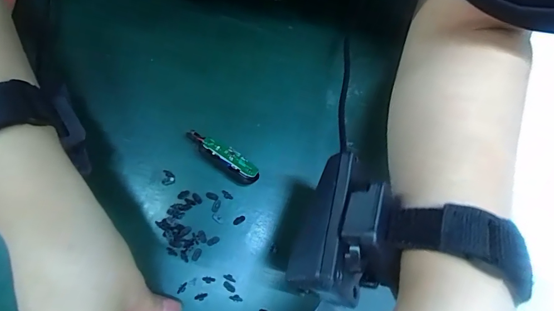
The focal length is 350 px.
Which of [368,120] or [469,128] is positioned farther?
[368,120]

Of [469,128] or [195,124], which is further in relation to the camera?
[195,124]

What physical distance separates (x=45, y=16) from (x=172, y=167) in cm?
16.4

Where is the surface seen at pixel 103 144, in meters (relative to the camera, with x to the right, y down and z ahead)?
(-0.128, -0.008, 0.242)

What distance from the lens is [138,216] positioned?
0.236 metres

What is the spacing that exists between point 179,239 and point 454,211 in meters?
0.163

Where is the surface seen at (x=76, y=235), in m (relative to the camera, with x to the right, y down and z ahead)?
(-0.091, 0.036, 0.147)

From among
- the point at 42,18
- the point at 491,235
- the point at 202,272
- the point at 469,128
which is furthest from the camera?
the point at 42,18

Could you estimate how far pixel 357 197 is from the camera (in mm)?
166

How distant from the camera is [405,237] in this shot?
0.153 metres

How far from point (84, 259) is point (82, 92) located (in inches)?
5.96

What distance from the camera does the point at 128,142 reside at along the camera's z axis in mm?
248

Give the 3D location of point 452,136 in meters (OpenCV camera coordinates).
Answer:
(0.083, -0.009, 0.187)

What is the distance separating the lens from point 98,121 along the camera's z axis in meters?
0.245

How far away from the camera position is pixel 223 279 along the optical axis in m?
0.234

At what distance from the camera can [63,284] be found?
143 millimetres

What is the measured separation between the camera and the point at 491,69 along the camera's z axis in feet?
0.692

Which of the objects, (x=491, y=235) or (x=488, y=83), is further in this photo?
(x=488, y=83)

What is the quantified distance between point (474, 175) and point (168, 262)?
0.182 metres

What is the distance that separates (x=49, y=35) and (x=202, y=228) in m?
0.196

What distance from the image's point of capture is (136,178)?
0.798ft

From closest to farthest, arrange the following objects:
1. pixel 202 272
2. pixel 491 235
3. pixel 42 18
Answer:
pixel 491 235
pixel 202 272
pixel 42 18

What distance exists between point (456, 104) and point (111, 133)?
21.9 cm
